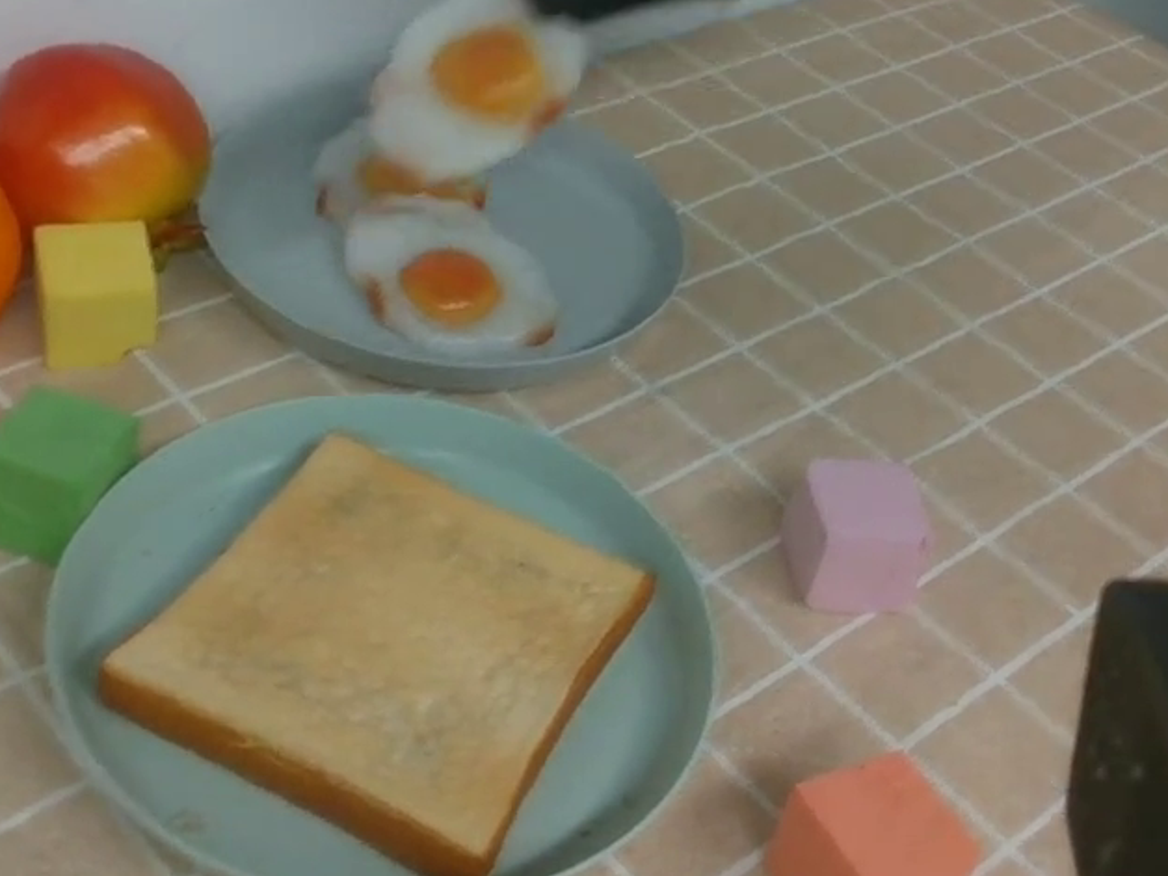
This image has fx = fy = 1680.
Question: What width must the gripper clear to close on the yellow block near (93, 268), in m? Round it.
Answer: About 0.04 m across.

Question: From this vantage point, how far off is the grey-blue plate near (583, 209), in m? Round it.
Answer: Looks like 0.71 m.

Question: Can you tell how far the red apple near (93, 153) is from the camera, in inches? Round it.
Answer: The red apple near (93, 153) sits about 23 in away.

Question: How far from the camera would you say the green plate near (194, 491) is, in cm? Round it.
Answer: 52 cm.

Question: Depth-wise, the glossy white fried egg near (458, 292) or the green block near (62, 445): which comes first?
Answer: The green block, by the look of it.

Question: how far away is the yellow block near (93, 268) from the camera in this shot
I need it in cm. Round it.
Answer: Roughly 57 cm.

